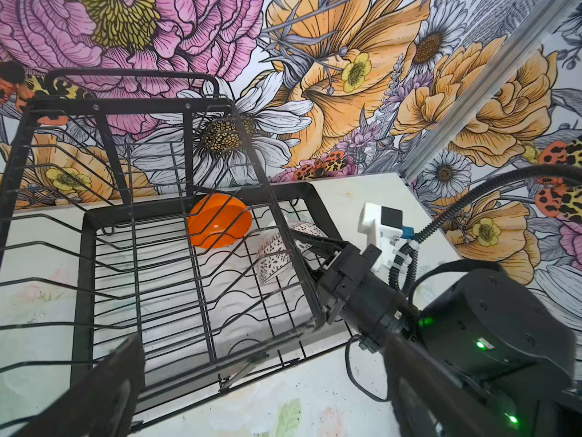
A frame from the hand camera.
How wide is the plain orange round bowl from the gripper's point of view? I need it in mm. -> 107mm.
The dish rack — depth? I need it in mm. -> 401mm.
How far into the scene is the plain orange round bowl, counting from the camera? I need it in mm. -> 406mm.
